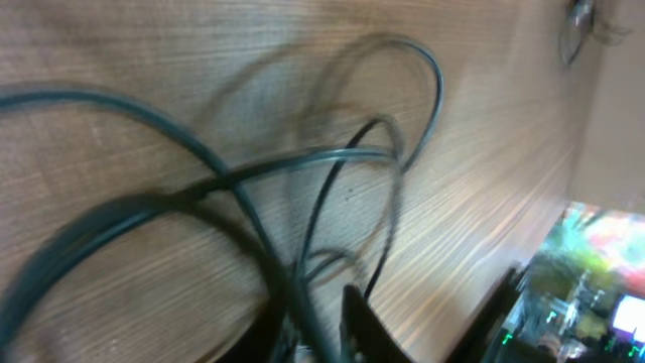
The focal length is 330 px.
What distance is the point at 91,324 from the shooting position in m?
0.10

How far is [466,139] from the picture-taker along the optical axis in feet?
0.81

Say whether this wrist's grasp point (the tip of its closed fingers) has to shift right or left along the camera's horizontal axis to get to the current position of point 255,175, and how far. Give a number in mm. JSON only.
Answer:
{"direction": "left", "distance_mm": 24}

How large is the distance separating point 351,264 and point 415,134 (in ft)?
0.28

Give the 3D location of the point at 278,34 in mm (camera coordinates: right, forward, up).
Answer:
(-16, 116, 52)

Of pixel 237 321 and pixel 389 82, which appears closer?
pixel 237 321

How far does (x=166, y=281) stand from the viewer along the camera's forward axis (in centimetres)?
10.8

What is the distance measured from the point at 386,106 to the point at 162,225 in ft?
0.39

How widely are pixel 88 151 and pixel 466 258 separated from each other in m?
0.31

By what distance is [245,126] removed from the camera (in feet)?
0.38

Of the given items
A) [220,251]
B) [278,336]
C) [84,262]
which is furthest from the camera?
[220,251]

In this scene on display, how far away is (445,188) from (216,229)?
18.0 cm

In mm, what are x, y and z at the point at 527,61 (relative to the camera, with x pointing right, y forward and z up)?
(192, 304, 114)

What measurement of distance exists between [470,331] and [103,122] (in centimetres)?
41.8

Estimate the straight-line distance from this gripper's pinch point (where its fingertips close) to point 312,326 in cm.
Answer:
8.3

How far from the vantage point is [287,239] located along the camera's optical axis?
0.14 metres

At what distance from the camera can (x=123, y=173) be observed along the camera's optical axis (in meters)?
0.09

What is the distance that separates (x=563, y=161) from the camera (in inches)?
21.74

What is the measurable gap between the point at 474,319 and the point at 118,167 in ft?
1.33

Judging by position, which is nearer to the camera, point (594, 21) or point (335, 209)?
point (335, 209)

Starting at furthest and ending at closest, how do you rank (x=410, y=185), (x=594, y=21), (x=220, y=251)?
(x=594, y=21) → (x=410, y=185) → (x=220, y=251)

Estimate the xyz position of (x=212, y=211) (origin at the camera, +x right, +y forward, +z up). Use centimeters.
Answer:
(-3.8, 11.3, -1.0)

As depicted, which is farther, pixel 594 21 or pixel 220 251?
pixel 594 21

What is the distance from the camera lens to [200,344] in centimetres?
12.2

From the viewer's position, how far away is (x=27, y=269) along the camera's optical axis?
0.267 ft

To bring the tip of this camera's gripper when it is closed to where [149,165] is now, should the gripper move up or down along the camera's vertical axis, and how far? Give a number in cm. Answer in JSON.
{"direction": "up", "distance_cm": 3.9}

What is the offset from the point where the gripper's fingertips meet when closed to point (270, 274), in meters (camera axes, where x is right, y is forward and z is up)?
(-0.021, 0.044, -0.006)
